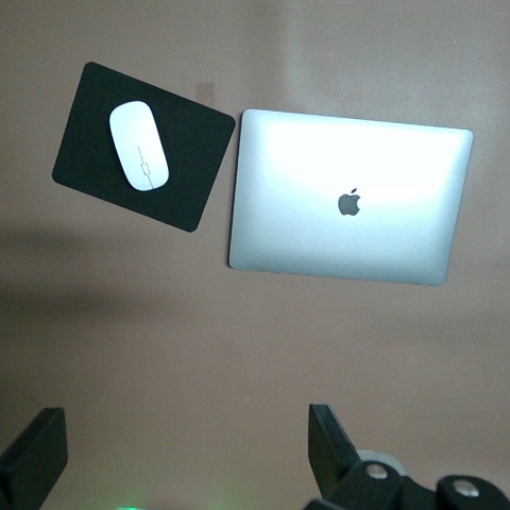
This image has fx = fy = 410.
Operator: Ignoring left-right and up-down, how far ahead of the fingers along the tool axis is the laptop at (341, 197)? A rough figure will do. Reply in plain English.
Robot: The approach-axis offset between the TCP and the laptop at (341, 197) is 39 centimeters.
Operator: Horizontal alignment with the laptop at (341, 197) requires moving which way, left or right? Reply in plain English.
Robot: To bring the tool in line with the laptop at (341, 197), nudge it right.
Operator: How far above or below the gripper's pointing line is the laptop at (341, 197) in the wrist camera image? A rough figure will do. Reply in plain English.
Robot: Viewed through the wrist-mounted camera, the laptop at (341, 197) is displaced vertically from the gripper's boresight by 11 centimeters up.
